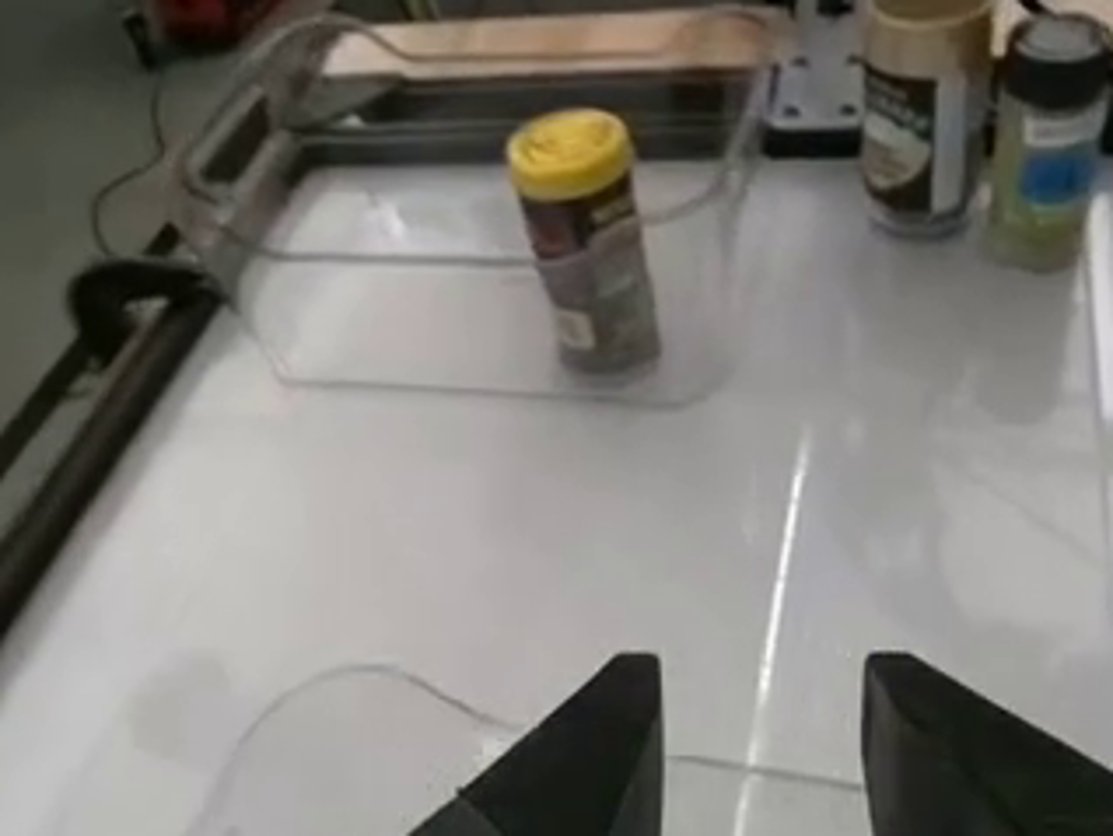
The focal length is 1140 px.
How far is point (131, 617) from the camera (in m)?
0.465
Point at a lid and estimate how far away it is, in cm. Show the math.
Location: (1058, 57)
Opposite edges: (1006, 61), (1111, 61)
Size in the image = 1111 - 1006 = 105 px
True size ≈ 4.2 cm
Depth = focal length * true size / size in the image = 1140 * 4.2 / 105 = 45.6 cm
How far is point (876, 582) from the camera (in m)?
0.428
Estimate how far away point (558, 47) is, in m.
0.732
